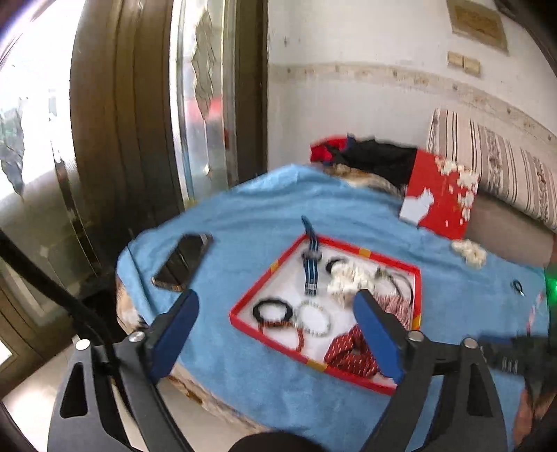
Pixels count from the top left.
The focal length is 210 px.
Give me the range from the camera to the surface at 431,144.
A) 55.2 centimeters
B) 144.7 centimeters
C) 89.4 centimeters
A
camera to the surface at 194,275 distance pls
A) 15.0 centimeters
B) 37.7 centimeters
C) 23.8 centimeters
B
If I'm looking through this camera, how far away is the surface at 297,342?
A) 26.8 centimeters
B) 13.2 centimeters
A
At what distance from the camera does the surface at 176,342 appear?
A) 7.7 centimeters
B) 4.1 centimeters
A
At what distance from the camera does the surface at 368,391 appear?
A) 20.2 centimeters
B) 9.3 centimeters
A
If I drew a straight line from the surface at 326,89 to the surface at 176,342, how long would it be?
A) 120.8 centimeters
B) 55.3 centimeters
C) 263.9 centimeters
D) 25.3 centimeters
A
the camera and the surface at 316,89 more than 150 centimeters apart?
A) No
B) Yes
A
In this photo, does the surface at 326,89 lie less than 150 centimeters from the point the shot was taken from?
A) No
B) Yes
B
